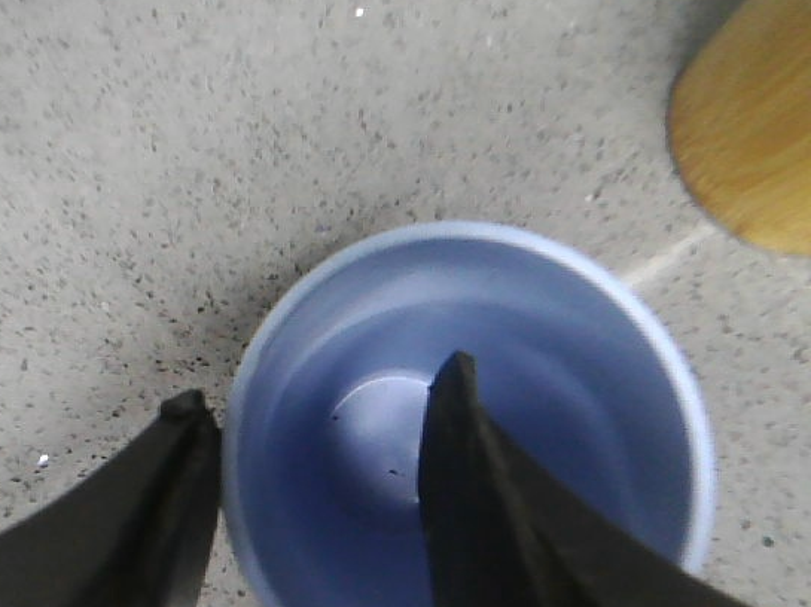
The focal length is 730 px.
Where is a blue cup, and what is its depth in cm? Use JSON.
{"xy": [584, 377], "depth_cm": 13.9}
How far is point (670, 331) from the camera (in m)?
0.23
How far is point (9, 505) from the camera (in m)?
0.21
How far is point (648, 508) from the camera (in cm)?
12.2
